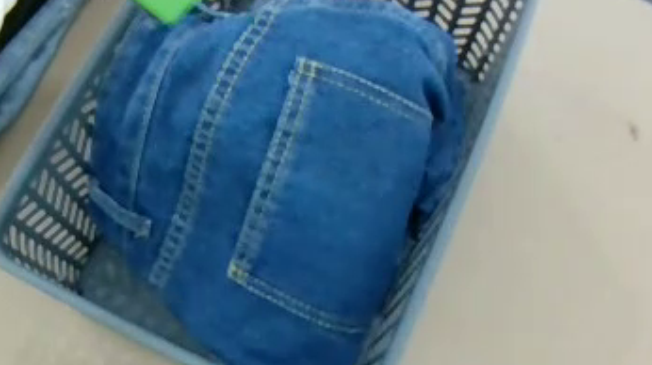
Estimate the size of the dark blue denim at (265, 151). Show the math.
True size ~ 20.7 cm
Endpoints: (181, 321), (341, 1)
Size in the image = sqrt((341 - 181)**2 + (321 - 1)**2) = 358 px
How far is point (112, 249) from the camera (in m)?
0.471
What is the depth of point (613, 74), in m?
0.482
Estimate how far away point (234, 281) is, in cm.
38.6
